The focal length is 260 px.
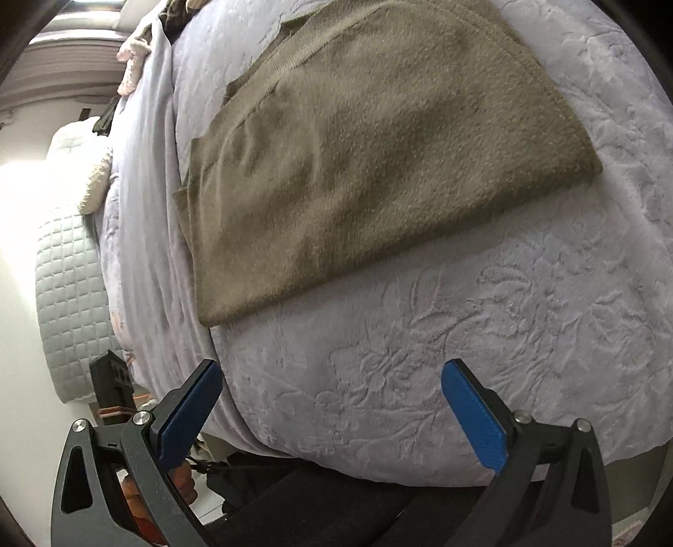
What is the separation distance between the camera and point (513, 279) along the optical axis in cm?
13.3

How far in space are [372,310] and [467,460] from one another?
0.153m

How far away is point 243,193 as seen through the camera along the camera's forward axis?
0.805 feet

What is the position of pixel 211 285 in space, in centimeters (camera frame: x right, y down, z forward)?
(-15.4, 1.3, 29.7)

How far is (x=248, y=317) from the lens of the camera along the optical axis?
0.910ft

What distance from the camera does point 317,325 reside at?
0.725ft

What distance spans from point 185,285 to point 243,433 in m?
0.252

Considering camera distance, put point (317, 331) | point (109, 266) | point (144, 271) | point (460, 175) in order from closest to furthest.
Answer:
point (460, 175) < point (317, 331) < point (144, 271) < point (109, 266)

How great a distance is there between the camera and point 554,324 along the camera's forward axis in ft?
0.380

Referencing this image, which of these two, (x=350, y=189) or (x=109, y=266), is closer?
(x=350, y=189)

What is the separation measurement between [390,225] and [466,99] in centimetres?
10.2

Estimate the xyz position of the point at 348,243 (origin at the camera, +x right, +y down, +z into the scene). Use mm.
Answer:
(8, -21, 179)

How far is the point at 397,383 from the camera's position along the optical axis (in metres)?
0.180

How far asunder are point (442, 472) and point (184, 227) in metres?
0.453

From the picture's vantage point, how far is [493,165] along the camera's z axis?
121 millimetres

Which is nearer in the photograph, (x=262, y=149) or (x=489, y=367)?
(x=489, y=367)

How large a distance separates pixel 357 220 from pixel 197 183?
269mm

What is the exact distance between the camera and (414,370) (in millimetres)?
172

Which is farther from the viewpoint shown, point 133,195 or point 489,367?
point 133,195

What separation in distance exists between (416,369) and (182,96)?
2.029 ft

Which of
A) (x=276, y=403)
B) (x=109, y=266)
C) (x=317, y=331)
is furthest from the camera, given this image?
(x=109, y=266)

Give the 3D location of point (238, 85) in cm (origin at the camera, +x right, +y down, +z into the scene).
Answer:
(-13.1, -25.8, 26.8)

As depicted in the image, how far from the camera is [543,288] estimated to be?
0.121m
